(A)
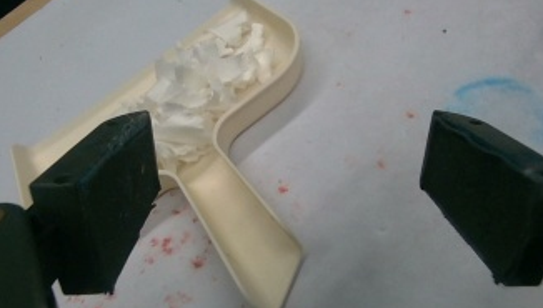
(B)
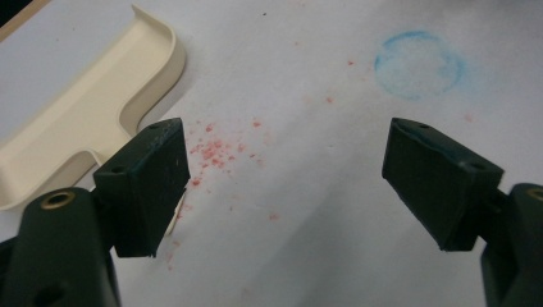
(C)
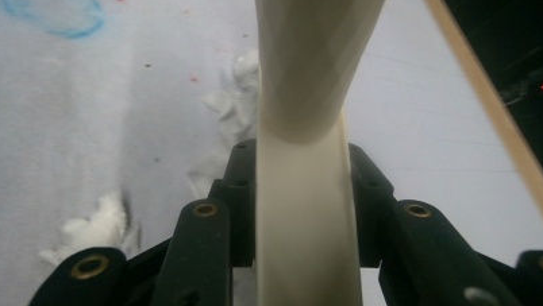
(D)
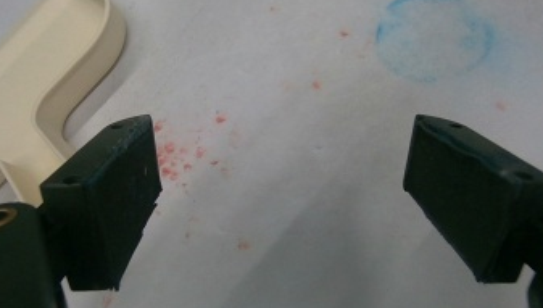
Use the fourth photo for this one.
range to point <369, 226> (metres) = 0.128
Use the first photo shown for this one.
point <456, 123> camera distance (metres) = 0.092
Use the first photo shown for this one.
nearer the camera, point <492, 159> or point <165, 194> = point <492, 159>
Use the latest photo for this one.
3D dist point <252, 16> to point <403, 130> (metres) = 0.097
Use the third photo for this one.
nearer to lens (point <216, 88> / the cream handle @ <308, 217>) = cream handle @ <308, 217>
